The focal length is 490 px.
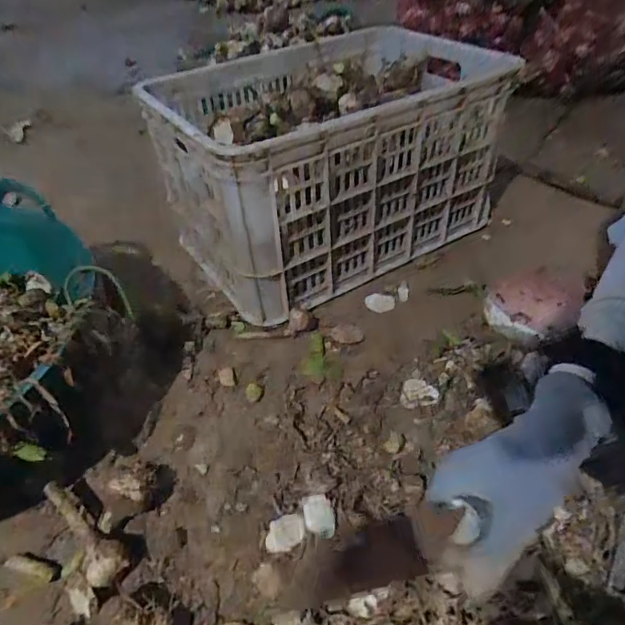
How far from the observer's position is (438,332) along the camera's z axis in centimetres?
70.5

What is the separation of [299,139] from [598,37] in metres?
1.027

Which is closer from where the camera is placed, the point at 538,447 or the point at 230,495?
the point at 538,447

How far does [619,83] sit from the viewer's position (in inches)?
47.35

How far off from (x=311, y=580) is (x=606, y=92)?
1308 millimetres

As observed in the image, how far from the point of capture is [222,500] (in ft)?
1.807

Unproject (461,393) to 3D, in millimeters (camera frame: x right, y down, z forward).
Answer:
(190, 102, 620)

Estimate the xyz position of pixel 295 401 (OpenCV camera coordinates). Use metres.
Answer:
(-0.023, 0.117, 0.638)

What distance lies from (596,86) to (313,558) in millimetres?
1279

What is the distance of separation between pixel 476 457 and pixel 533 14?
3.880ft

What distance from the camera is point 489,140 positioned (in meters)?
0.773

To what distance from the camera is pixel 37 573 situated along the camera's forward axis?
1.645 feet

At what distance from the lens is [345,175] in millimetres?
651

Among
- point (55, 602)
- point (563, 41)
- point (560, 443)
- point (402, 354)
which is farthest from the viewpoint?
point (563, 41)

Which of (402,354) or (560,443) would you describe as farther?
(402,354)

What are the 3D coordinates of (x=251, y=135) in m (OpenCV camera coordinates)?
(-0.090, -0.260, 0.718)

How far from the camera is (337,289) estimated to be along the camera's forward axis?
77.8 centimetres

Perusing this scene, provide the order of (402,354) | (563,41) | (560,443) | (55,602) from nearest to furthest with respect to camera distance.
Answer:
(560,443)
(55,602)
(402,354)
(563,41)

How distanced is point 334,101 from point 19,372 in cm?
56.3

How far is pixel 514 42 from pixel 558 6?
0.390 feet

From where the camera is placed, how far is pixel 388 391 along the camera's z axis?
640 mm

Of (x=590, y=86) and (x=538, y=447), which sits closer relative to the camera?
(x=538, y=447)

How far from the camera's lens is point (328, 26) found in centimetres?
100.2
